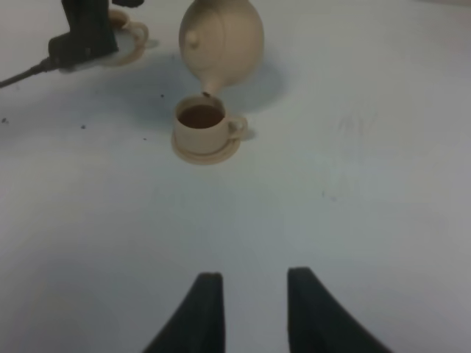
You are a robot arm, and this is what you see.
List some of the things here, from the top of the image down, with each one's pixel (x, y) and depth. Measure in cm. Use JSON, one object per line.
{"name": "beige cup", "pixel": [120, 20], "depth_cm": 57.2}
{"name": "beige cup", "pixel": [210, 141], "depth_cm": 44.1}
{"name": "beige saucer", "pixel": [230, 148], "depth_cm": 46.9}

